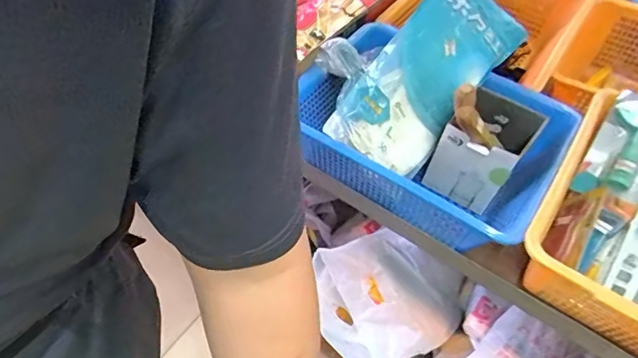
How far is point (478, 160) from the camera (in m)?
0.637
